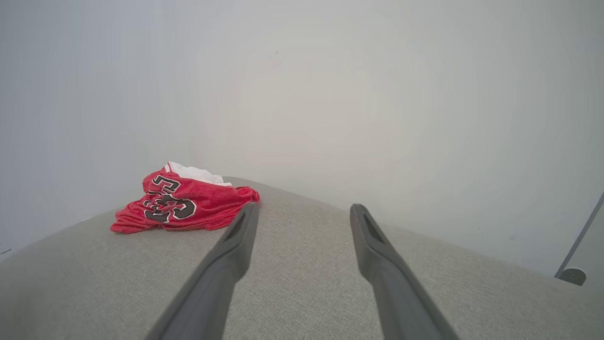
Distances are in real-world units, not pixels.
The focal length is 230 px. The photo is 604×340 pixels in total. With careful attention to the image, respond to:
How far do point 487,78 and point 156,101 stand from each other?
1100 mm

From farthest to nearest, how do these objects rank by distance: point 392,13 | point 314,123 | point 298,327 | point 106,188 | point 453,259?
point 106,188, point 314,123, point 392,13, point 453,259, point 298,327

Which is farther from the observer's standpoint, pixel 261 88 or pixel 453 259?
pixel 261 88

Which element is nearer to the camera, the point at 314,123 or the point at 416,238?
the point at 416,238

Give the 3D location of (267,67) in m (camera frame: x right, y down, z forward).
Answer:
(-0.097, -0.298, 0.680)

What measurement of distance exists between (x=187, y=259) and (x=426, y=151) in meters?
0.53

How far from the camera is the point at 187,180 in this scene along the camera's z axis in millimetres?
391

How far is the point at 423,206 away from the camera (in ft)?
1.90

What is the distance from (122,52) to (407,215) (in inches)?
42.45

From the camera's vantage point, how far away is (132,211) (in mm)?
403

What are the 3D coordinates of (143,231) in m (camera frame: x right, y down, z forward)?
(-0.270, 0.106, 0.396)

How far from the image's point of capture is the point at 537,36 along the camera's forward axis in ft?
1.22

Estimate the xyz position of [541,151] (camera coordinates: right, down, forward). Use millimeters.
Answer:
(459, -34, 424)

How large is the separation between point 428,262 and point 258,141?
60.9 cm

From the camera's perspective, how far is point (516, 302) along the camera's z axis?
0.27m

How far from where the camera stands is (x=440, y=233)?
57.5cm

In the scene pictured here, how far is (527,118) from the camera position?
419 millimetres

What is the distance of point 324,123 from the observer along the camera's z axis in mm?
647

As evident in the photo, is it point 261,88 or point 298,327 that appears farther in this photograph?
point 261,88

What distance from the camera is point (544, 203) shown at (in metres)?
0.45

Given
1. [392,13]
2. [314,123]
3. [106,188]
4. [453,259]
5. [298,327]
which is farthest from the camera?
[106,188]

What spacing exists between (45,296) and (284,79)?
637 mm

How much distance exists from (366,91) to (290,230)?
0.38 meters
